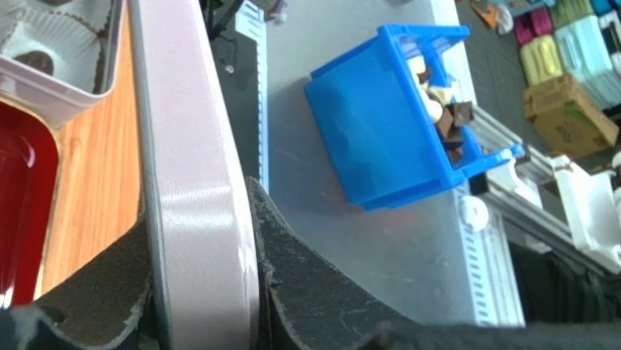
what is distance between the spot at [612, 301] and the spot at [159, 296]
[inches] Straight line: 49.2 in.
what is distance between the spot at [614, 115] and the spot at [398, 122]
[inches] Straight line: 160.9 in.
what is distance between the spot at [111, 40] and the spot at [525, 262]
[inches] Straight line: 32.6 in.
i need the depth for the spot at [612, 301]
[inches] About 47.4 in from the camera.
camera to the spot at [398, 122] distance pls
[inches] Close to 23.7 in.
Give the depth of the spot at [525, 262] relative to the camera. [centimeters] Somewhere near 107.7 cm.
